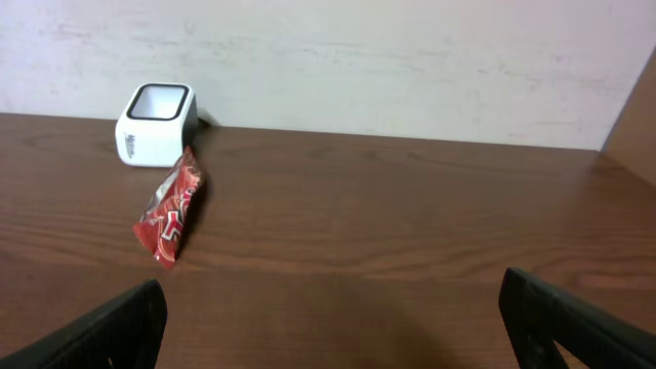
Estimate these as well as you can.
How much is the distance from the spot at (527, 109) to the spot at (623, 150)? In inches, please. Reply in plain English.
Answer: Around 7.4 inches.
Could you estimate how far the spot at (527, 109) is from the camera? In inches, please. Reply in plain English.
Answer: I'd say 23.6 inches.
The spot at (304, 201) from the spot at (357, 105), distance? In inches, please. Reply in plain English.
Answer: Just about 9.8 inches.
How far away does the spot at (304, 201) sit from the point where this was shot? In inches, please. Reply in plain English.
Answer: 16.7 inches, roughly.
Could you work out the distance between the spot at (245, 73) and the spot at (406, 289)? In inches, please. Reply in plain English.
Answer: ~17.1 inches
